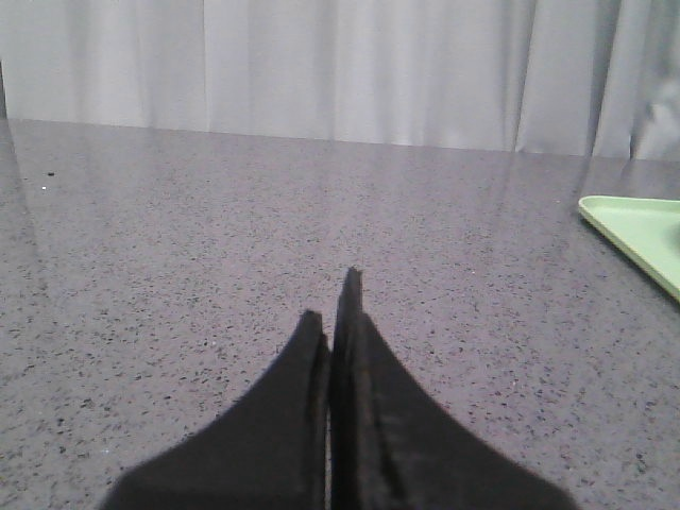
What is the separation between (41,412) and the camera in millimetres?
221

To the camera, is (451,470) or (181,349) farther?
(181,349)

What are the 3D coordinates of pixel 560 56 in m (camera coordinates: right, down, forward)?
(0.290, -0.231, 0.695)

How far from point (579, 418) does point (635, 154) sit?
63.4 cm

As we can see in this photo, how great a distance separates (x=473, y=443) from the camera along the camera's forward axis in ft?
0.230

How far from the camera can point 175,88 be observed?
28.53 inches

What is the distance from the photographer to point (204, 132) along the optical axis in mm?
750

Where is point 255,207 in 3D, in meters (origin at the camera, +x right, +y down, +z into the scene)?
(-0.077, -0.021, 0.470)

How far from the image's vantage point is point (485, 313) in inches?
12.45

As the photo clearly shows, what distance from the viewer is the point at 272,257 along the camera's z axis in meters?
0.375

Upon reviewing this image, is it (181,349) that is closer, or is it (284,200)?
(181,349)

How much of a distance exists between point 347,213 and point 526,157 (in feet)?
1.161

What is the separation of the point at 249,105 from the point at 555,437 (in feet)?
2.006

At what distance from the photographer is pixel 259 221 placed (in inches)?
17.32

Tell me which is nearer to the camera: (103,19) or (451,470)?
(451,470)

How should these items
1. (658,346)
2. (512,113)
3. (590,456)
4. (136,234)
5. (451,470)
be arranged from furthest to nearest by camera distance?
(512,113)
(136,234)
(658,346)
(590,456)
(451,470)

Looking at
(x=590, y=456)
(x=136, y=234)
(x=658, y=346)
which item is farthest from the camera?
(x=136, y=234)

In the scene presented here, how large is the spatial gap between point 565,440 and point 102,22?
0.724 metres

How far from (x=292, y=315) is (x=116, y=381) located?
99 millimetres

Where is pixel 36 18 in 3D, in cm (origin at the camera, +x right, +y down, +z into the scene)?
(-40.4, -28.3, 69.7)

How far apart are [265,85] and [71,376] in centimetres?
54.6

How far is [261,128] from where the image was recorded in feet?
2.437

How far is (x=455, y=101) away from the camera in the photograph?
0.723 m
